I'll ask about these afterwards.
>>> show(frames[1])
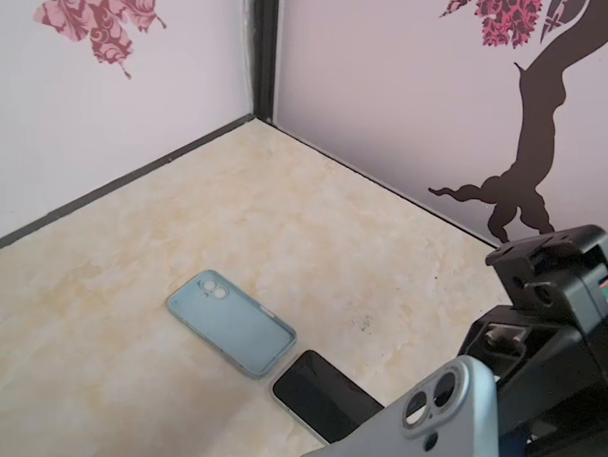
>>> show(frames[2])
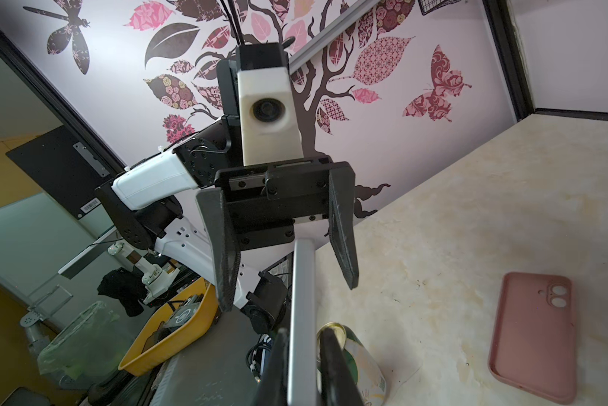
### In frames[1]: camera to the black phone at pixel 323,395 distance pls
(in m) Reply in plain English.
The distance between the camera and the black phone at pixel 323,395 comes out to 0.464 meters.

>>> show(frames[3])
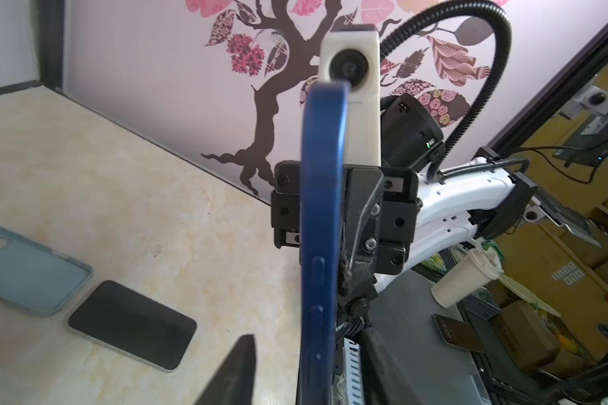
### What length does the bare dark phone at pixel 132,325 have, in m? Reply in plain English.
The longest measurement of the bare dark phone at pixel 132,325 is around 0.147 meters.

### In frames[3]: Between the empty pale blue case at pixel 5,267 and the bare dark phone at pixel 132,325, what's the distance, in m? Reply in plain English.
Between the empty pale blue case at pixel 5,267 and the bare dark phone at pixel 132,325, the distance is 0.169 meters.

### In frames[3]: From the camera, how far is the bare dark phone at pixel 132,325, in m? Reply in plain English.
The depth of the bare dark phone at pixel 132,325 is 0.358 meters.

